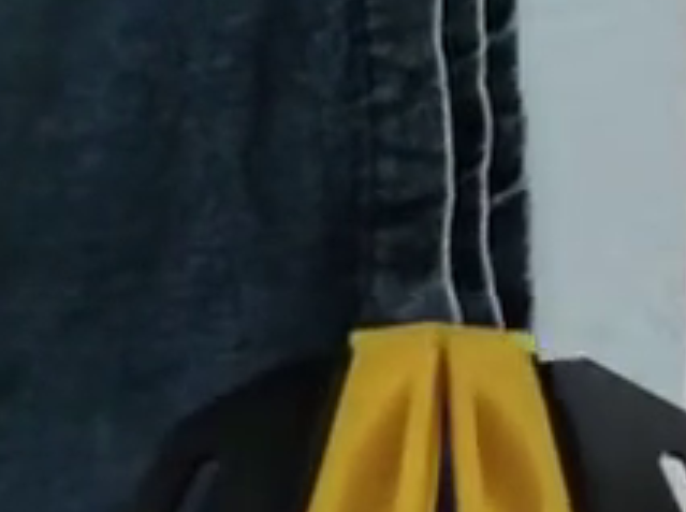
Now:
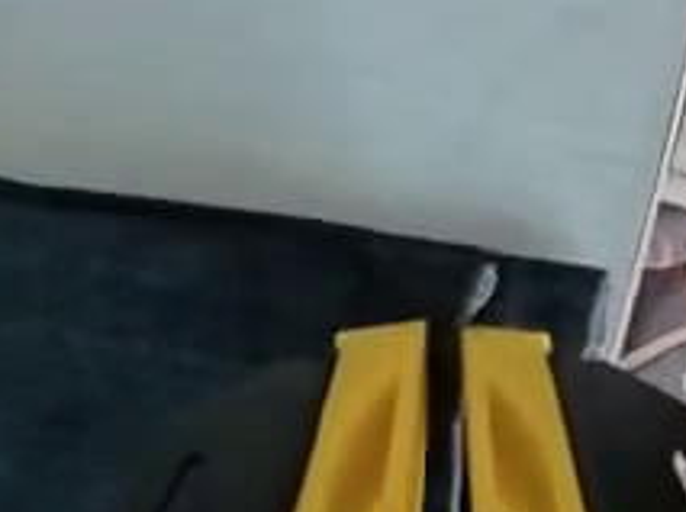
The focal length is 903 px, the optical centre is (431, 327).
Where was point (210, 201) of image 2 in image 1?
out of view
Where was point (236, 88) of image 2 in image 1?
out of view
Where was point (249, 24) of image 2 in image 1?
out of view
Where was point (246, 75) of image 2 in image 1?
out of view
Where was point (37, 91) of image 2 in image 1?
out of view
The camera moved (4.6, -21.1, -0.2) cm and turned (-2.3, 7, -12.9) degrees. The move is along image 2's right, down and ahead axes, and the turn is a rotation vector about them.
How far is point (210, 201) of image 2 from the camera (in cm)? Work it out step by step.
Same point in image 1: out of view, so can't triangulate
Depth ~ 27.9 cm
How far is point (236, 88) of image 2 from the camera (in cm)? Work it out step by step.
Same point in image 1: out of view, so can't triangulate
Depth ~ 27.8 cm
